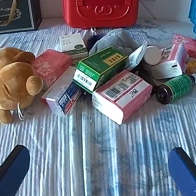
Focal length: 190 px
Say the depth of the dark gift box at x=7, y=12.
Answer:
668 millimeters
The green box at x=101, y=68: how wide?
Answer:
69 millimeters
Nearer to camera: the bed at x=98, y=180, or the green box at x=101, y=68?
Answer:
The bed
